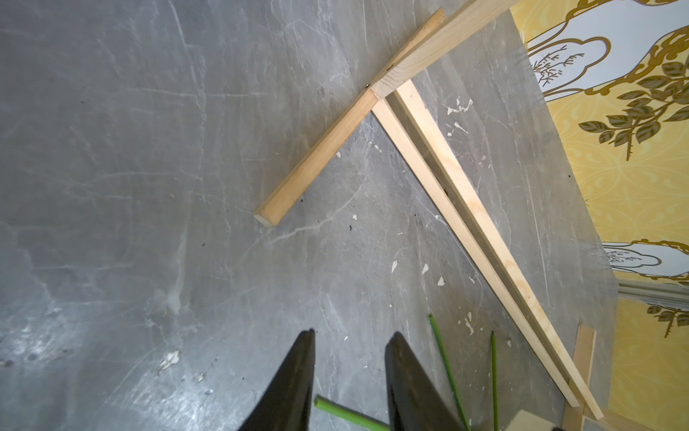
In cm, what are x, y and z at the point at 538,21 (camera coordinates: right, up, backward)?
(32.5, 29.8, -40.6)

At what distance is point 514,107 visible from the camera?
377 millimetres

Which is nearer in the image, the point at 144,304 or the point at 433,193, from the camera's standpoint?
the point at 144,304

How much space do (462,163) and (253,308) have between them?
0.877 feet

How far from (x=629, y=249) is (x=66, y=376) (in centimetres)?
99.5

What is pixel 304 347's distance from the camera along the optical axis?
0.082m

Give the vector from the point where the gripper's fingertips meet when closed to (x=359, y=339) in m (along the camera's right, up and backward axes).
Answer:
(0.011, -0.050, -0.101)

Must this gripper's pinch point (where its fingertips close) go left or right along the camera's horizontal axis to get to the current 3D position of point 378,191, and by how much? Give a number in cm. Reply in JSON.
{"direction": "right", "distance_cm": 2.9}

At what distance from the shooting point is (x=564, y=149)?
1.742ft

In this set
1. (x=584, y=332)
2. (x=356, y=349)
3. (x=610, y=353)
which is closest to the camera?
(x=356, y=349)

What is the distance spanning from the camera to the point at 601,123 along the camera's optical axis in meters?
0.461

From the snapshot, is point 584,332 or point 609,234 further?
point 609,234

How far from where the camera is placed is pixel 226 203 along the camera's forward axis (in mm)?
147

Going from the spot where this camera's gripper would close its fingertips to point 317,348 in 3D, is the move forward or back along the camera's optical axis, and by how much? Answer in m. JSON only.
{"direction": "forward", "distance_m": 0.080}

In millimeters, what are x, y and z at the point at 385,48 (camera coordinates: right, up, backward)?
(38, 145, -232)

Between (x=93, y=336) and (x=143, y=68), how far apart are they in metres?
0.129

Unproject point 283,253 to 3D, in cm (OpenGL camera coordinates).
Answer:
(-4.3, -2.8, -16.6)

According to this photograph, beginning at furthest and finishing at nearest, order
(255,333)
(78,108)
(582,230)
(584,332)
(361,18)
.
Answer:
1. (582,230)
2. (584,332)
3. (361,18)
4. (255,333)
5. (78,108)

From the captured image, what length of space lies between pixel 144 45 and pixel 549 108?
644 mm

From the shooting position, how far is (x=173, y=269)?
0.430 feet

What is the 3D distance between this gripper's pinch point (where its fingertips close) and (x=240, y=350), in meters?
0.090

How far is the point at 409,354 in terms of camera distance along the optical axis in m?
0.079

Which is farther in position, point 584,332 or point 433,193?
point 584,332

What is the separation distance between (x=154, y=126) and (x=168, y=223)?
1.96 inches

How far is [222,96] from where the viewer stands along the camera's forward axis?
150mm

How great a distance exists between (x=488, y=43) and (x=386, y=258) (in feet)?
1.097

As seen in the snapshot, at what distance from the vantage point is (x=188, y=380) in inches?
5.24
